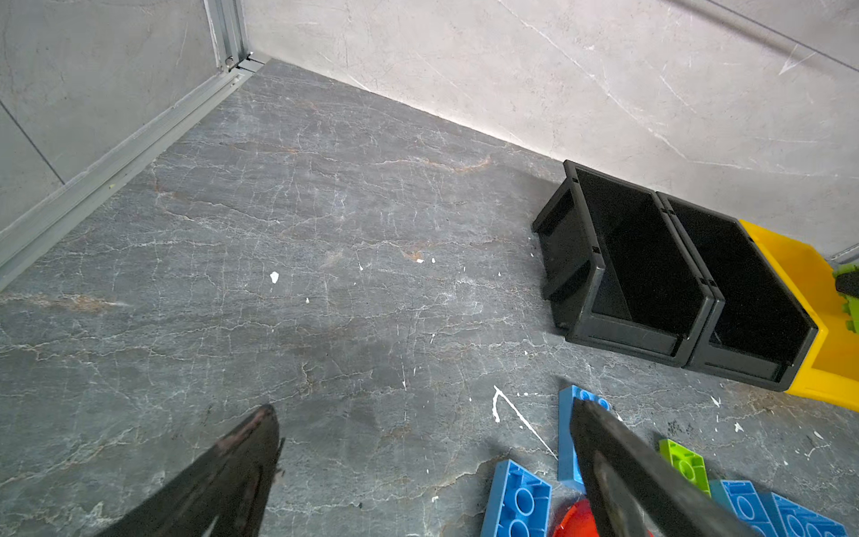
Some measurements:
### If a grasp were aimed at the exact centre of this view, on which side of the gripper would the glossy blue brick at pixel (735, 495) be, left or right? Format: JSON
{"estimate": "right"}

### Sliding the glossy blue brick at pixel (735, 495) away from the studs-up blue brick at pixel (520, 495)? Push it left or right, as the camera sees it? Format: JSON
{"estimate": "right"}

